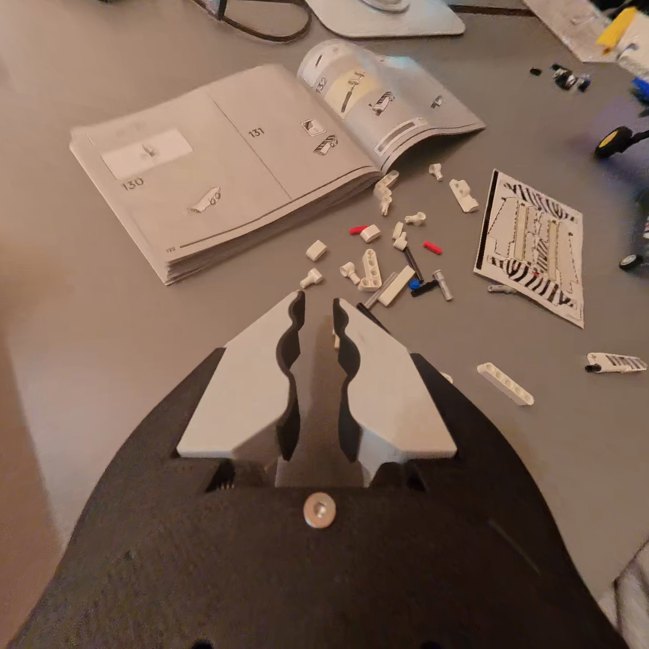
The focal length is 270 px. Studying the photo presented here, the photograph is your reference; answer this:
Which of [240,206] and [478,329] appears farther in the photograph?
[478,329]

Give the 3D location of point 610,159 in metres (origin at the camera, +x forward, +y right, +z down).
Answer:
(0.338, 0.355, -0.205)

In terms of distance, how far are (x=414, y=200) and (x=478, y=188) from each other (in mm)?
77

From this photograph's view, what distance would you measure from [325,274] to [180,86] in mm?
207

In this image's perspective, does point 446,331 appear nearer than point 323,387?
No

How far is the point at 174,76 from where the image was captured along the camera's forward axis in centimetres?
23.1

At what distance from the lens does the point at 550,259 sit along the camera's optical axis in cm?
24.6

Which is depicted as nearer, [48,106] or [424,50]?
[48,106]

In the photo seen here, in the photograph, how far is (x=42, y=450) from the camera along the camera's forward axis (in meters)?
0.127

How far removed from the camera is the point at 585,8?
518mm

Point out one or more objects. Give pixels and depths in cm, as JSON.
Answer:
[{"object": "model", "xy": [614, 143], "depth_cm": 31.3}, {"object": "zebra sticker sheet", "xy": [530, 249], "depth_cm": 24.3}, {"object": "grey table", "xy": [141, 352], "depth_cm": 15.1}, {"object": "open instruction booklet", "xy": [245, 167], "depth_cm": 19.4}, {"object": "white five-hole beam", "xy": [505, 384], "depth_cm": 18.6}]

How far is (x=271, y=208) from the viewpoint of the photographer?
187 millimetres

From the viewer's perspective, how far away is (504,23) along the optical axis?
16.57 inches

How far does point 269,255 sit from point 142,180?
0.093 metres

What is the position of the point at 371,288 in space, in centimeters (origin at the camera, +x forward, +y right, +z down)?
(19.2, 3.3, -2.5)

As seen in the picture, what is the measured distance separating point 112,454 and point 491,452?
16.1cm

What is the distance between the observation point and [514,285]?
8.73 inches

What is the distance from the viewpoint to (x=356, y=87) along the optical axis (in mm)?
231
